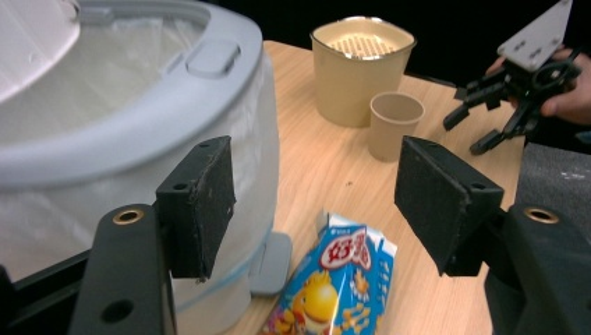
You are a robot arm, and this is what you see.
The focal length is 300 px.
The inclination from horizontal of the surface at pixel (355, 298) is 33 degrees.
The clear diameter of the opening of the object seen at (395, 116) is 7 cm.
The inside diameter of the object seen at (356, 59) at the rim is 14 cm.
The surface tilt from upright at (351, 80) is 3 degrees.
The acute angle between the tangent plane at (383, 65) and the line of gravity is 4 degrees.
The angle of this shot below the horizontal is 46 degrees.
